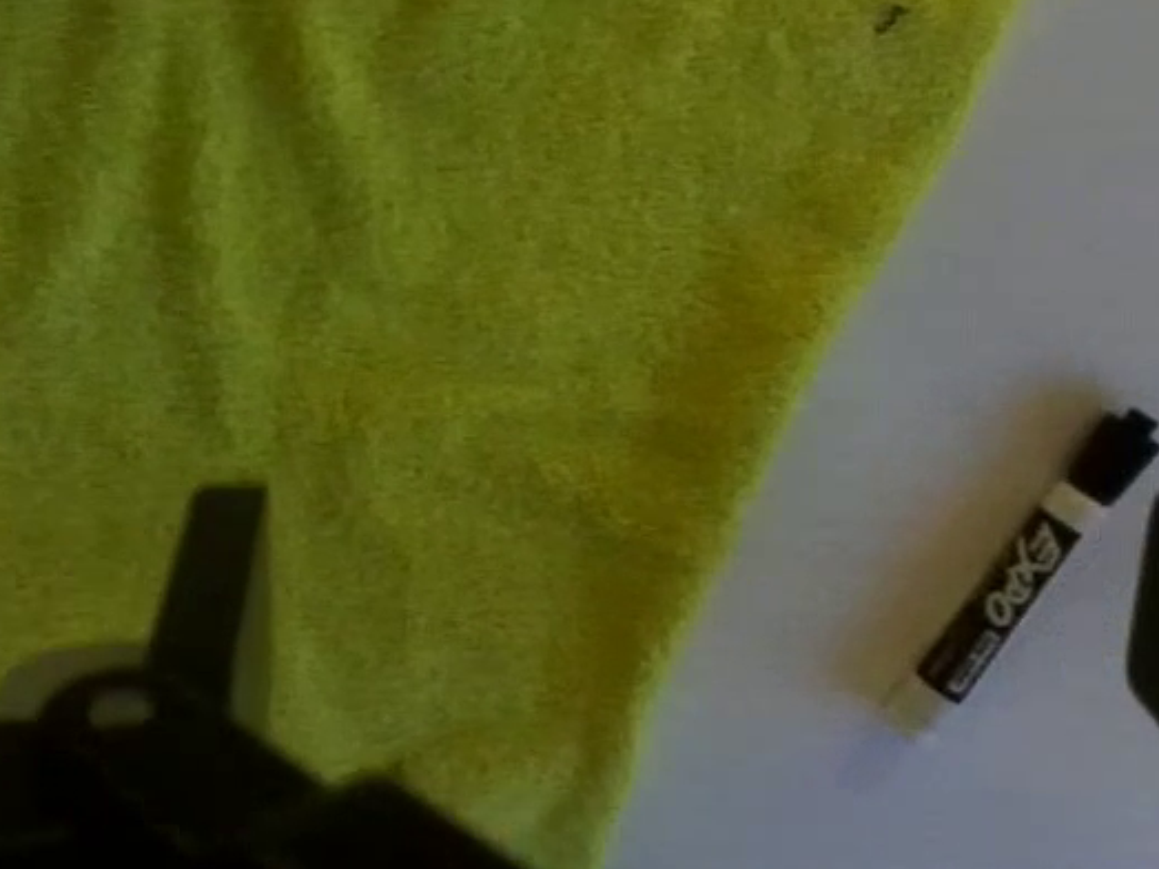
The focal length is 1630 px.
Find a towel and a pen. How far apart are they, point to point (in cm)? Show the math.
Towel: pixel (349, 158), depth ≈ 43.5 cm
Pen: pixel (1002, 599), depth ≈ 49.3 cm
Difference in the image plane ≈ 23.4 cm
Depth difference = 49.3 - 43.5 = 5.8 cm
Distance = √(difference in the image plane² + depth difference²) = √(23.4² + 5.8²) = 24.1 cm
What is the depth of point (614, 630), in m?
0.490
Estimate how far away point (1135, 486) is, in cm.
49.0
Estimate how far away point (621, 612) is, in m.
0.487
